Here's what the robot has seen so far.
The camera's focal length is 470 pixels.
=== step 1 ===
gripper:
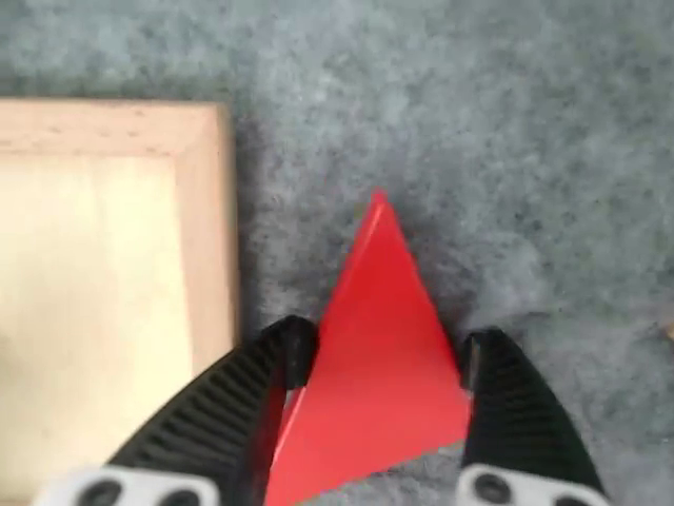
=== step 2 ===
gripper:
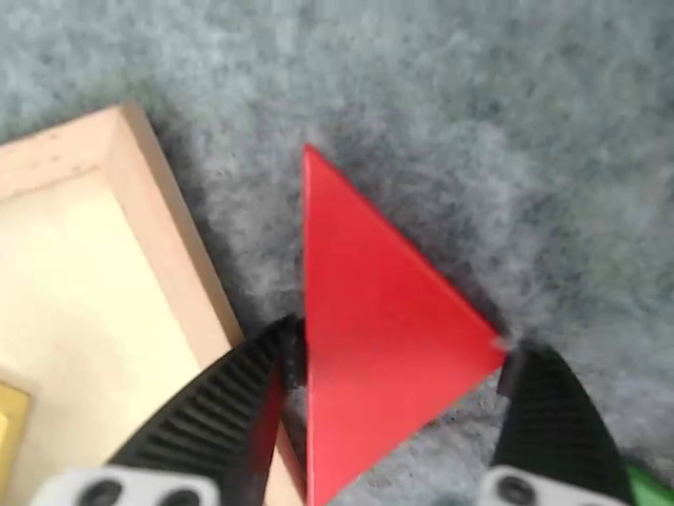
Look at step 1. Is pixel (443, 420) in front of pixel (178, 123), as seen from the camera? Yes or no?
no
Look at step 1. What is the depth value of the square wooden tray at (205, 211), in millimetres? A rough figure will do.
roughly 99 millimetres
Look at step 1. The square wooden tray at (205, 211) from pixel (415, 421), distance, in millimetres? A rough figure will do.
roughly 74 millimetres
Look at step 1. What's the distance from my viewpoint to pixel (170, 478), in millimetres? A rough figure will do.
roughly 73 millimetres
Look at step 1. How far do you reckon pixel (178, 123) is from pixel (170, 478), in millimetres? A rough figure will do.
roughly 62 millimetres
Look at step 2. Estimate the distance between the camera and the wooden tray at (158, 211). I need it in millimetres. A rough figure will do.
roughly 97 millimetres
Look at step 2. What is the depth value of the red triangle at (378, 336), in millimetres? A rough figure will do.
roughly 110 millimetres
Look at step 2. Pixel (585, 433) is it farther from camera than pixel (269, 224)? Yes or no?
no
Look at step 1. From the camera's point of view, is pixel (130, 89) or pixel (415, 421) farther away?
pixel (415, 421)
